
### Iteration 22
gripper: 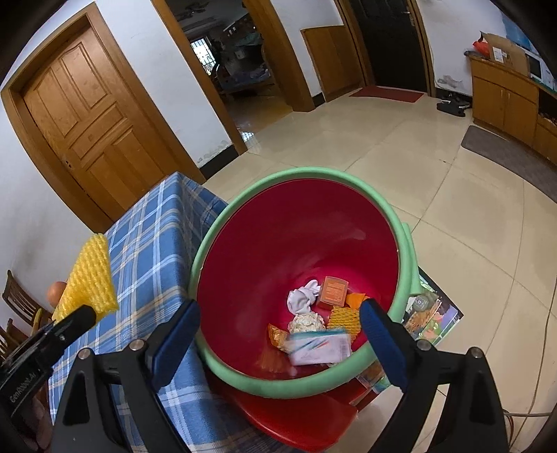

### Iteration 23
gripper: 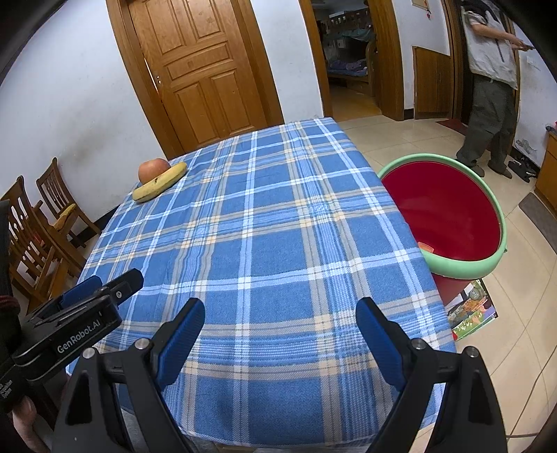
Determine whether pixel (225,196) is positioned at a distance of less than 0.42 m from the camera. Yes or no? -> yes
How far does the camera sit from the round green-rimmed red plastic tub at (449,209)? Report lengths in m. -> 0.329 m
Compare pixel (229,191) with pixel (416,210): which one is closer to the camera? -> pixel (229,191)
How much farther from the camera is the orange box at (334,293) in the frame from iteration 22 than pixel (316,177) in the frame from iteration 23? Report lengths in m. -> 0.075 m
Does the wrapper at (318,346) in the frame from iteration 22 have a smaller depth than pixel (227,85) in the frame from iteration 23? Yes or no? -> yes
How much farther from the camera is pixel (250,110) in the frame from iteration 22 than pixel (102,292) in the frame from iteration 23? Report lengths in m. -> 2.608 m
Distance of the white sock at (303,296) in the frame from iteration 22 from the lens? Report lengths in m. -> 0.385 m
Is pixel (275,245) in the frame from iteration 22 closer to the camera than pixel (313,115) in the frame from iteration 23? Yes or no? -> yes
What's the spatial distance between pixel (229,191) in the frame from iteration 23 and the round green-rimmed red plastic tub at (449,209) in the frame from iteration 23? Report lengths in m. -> 0.419 m
